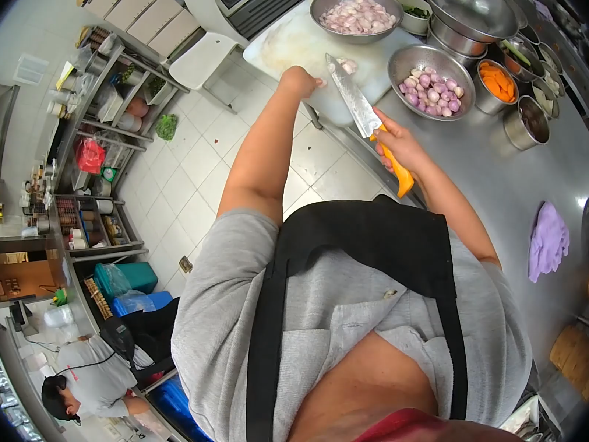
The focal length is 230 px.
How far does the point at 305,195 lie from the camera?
135.1 cm

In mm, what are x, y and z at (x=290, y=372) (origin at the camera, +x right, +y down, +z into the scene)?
(-2, 100, 126)

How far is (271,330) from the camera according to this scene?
0.508 feet

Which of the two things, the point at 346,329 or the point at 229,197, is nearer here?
the point at 346,329

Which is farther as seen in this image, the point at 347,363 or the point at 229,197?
the point at 229,197

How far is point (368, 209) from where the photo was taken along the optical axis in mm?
266

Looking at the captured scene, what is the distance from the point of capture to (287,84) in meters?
0.363

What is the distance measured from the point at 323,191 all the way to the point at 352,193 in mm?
172

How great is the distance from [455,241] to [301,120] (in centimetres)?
124.7

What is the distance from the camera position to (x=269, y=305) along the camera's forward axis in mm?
172

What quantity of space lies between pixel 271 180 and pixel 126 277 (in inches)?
57.84

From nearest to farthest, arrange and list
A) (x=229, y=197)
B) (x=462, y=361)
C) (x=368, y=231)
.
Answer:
(x=462, y=361) < (x=368, y=231) < (x=229, y=197)

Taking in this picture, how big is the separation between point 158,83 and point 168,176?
2.810ft

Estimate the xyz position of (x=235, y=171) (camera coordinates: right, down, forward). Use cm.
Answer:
(-8.9, -7.5, 33.3)

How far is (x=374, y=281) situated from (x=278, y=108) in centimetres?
29.3

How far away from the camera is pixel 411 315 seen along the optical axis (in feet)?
0.548

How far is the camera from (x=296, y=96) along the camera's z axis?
0.362 m

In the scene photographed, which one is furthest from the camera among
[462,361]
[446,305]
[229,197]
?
[229,197]

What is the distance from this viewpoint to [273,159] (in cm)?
33.2

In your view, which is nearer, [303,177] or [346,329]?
[346,329]

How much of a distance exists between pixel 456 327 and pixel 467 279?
58 millimetres

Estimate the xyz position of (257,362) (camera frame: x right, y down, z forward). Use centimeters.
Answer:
(-2.6, 10.1, 13.9)

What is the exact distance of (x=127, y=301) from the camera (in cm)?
113.4
